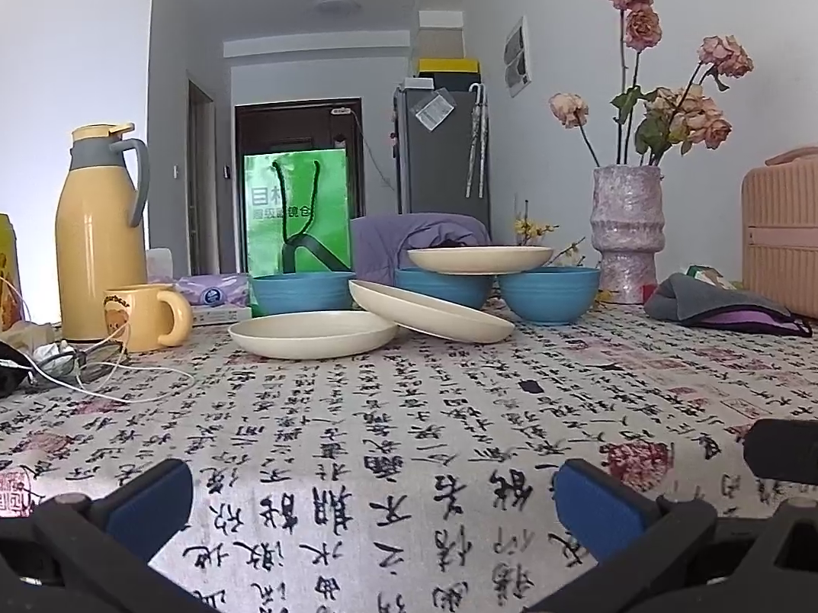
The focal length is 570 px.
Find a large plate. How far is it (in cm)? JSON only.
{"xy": [468, 261], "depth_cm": 69.6}
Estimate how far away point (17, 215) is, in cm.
287.1
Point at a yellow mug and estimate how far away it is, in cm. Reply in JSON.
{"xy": [146, 316], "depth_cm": 64.9}
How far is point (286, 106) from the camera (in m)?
4.986
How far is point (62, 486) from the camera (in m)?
0.284
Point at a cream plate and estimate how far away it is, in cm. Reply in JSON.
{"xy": [350, 340], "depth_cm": 56.6}
